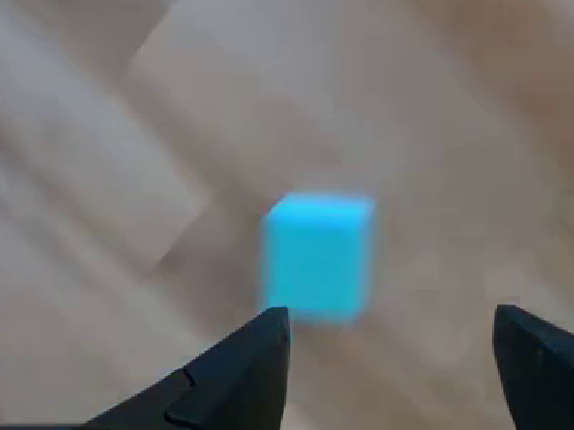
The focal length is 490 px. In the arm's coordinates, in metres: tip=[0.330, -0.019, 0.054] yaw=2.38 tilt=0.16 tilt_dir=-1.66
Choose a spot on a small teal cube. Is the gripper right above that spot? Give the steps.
Small teal cube: pixel (317, 255)
Spot straight below the gripper: (401, 253)
Gap right in the image ≈ -0.025 m
Gap up in the image ≈ 0.007 m
Image right, in the arm's axes = (cos(yaw), sin(yaw)) = (cos(2.38), sin(2.38)) = (-0.724, 0.690)
Image up, in the arm's axes = (-sin(yaw), cos(yaw)) = (-0.690, -0.724)
Move = gap right × image right + gap up × image up = -0.025 × (-0.724, 0.690) + 0.007 × (-0.690, -0.724) = (0.013, -0.022) m
Target = tip + move = (0.330, -0.019) + (0.013, -0.022) = (0.343, -0.041) m
Distance to move = √(0.013² + (-0.022)²) = 0.026 m
Lined up (within 0.02 m)? 0.026 ≥ 0.02, so no
